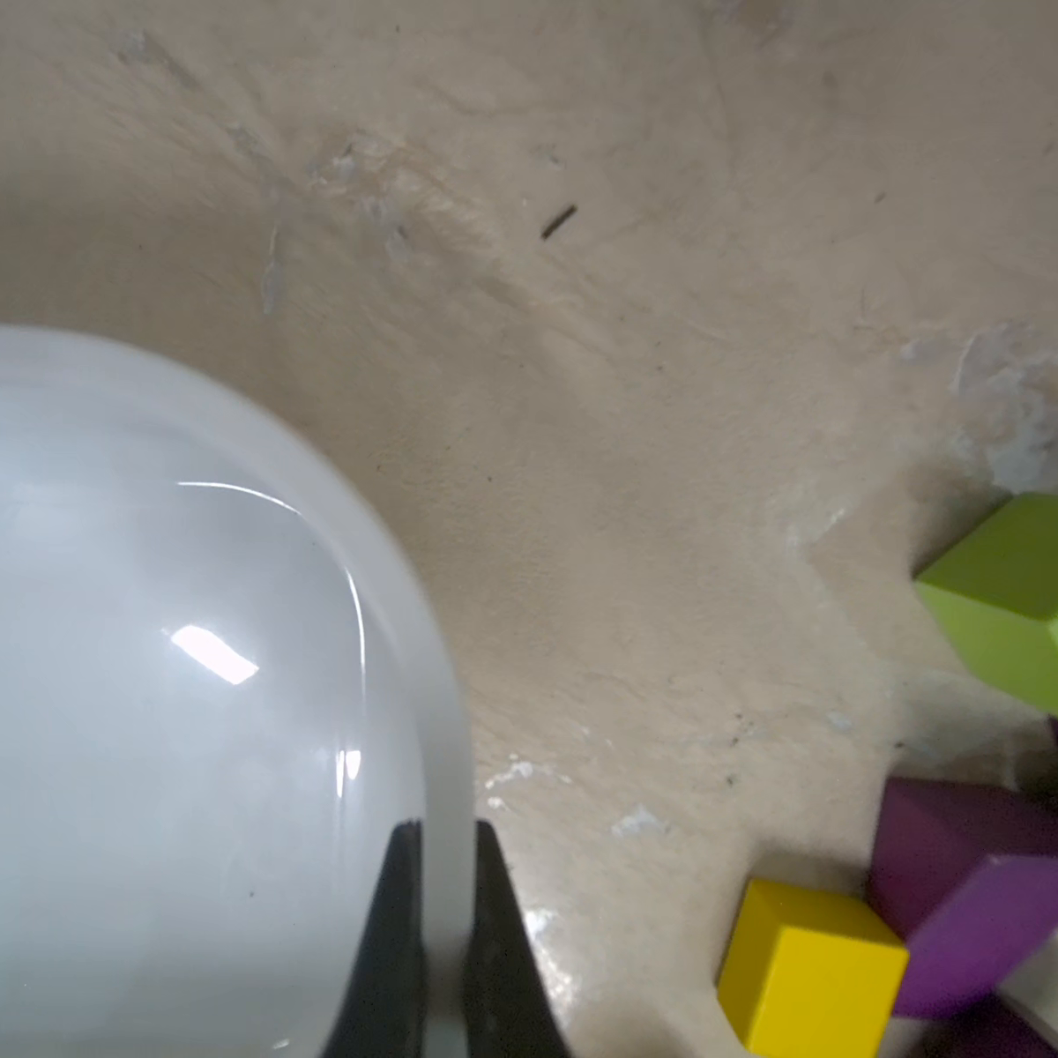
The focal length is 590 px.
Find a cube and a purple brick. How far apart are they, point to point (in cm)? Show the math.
Cube: at (815, 960), depth ≈ 12.8 cm
Purple brick: at (986, 868), depth ≈ 11.6 cm
Difference in the image plane ≈ 3.6 cm
Depth difference = 12.8 - 11.6 = 1.2 cm
Straight-line distance = sqrt(difference in the image plane^2 + depth difference^2) = sqrt(3.6^2 + 1.2^2) = 3.8 cm
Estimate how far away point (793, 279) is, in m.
0.12
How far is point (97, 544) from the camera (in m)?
0.12
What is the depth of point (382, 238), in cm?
11.9
